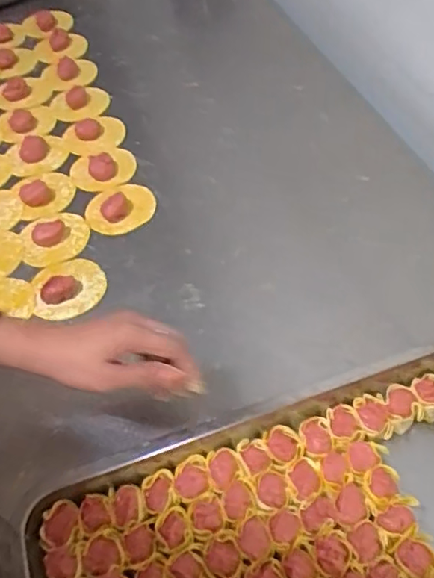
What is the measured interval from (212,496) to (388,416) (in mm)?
169

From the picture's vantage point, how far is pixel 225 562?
468mm

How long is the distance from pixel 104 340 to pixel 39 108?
523 millimetres

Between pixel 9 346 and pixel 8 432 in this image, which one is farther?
pixel 8 432

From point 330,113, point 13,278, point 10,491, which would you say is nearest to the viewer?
point 10,491

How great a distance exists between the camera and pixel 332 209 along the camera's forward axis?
2.376 ft

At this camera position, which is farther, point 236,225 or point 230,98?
point 230,98

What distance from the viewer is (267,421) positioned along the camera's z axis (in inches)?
20.84

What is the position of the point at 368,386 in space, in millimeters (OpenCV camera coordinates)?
(140, 89, 546)

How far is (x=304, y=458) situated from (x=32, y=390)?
0.904 ft

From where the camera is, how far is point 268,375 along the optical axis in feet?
1.953

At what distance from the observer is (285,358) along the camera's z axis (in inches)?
23.74

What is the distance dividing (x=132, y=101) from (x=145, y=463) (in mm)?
596

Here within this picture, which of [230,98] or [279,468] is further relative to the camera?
[230,98]

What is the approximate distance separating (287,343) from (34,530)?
28.6cm

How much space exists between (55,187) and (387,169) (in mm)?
429

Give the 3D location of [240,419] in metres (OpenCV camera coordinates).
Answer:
(0.020, 0.113, 0.521)

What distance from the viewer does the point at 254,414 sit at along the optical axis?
0.522 m

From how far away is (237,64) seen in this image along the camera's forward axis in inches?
37.18

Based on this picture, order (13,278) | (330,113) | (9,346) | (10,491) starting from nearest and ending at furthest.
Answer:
1. (9,346)
2. (10,491)
3. (13,278)
4. (330,113)

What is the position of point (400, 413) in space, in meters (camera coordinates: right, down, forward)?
(0.163, 0.110, 0.528)

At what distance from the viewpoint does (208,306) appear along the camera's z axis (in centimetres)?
64.2

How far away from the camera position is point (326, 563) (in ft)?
1.510
